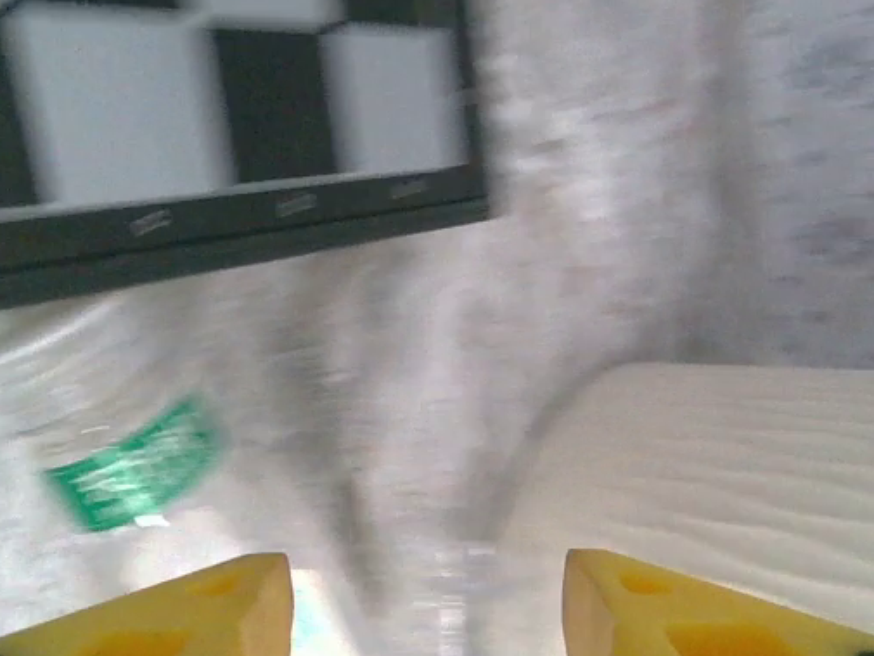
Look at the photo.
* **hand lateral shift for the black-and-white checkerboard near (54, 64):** left by 0.078 meters
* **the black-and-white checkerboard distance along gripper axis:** 0.082 meters
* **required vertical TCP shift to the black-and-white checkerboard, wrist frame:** up by 0.062 meters
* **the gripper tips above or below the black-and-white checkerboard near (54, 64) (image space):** below
